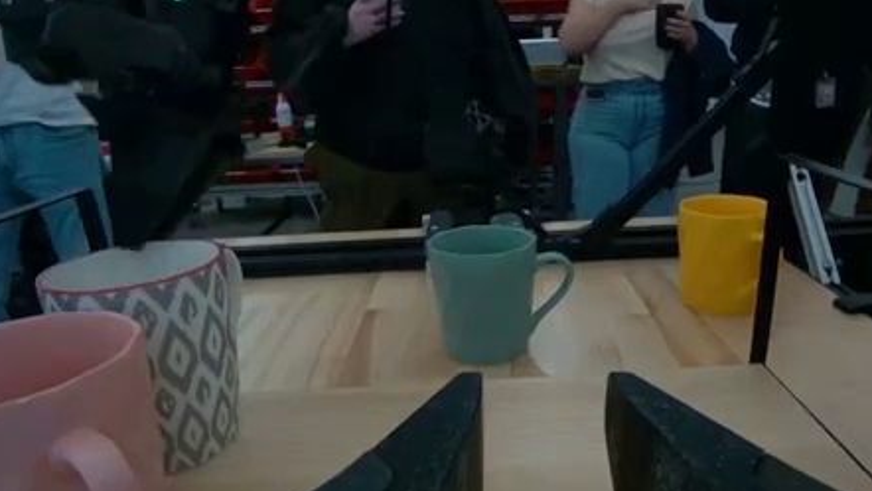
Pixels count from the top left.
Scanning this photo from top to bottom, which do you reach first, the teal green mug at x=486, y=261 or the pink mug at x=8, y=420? the teal green mug
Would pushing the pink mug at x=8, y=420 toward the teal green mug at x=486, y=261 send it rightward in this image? yes
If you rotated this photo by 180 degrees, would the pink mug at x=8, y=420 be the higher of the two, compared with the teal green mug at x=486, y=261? yes
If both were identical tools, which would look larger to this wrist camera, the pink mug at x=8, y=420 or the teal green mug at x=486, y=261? the pink mug
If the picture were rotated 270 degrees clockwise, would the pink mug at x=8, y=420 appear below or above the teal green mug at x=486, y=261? below
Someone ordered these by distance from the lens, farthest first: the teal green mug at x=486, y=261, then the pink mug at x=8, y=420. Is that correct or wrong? correct
